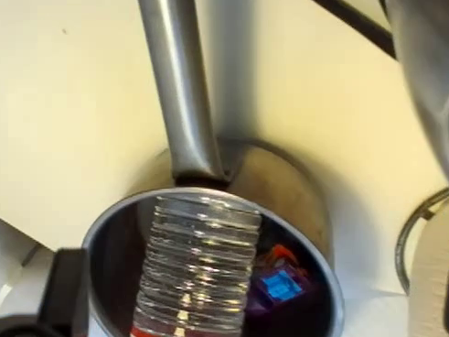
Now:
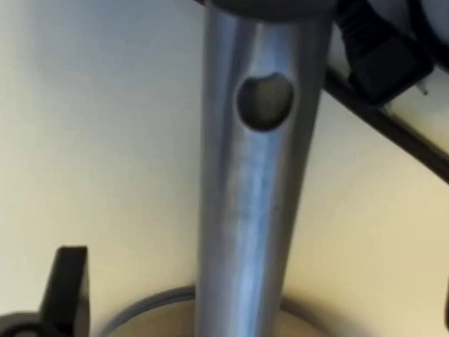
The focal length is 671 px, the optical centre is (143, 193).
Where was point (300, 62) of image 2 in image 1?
out of view
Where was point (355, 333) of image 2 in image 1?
[329, 177]
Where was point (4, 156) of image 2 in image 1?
[76, 31]
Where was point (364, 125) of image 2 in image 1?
[310, 1]
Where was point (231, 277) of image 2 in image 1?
[163, 60]
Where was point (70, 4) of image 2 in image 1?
out of view
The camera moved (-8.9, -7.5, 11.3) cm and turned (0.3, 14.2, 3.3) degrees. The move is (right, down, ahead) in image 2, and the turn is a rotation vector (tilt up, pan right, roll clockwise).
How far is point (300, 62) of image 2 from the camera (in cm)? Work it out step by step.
In image 1: out of view, so can't triangulate
Estimated depth ≈ 12.3 cm
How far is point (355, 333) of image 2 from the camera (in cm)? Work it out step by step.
In image 1: (329, 177)
Lens distortion: small
Without the rotation = (329, 177) rotated by (-0.3, -14.2, -3.3) degrees = (157, 175)
Disparity in x = 157 − 355 = -198 px
Pixels from centre = 157 − 143 = 14 px
Depth = (focal length × move right − pixels from centre × move ahead) / disparity = (671 × (-8.9) − 14 × 11.3) / (-198) = (-5971.9 − 158.2) / (-198) = -6130.1 / (-198) = 31.0 cm
